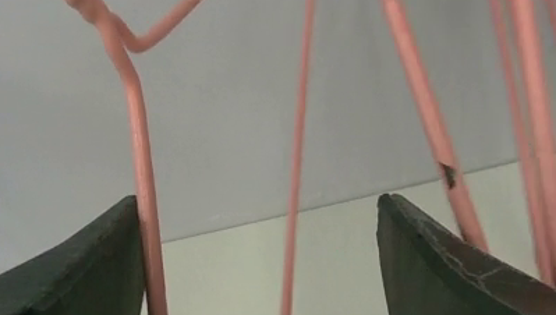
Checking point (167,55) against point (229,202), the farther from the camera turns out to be point (229,202).
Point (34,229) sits 675 mm from the camera.
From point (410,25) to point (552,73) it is 144 mm.
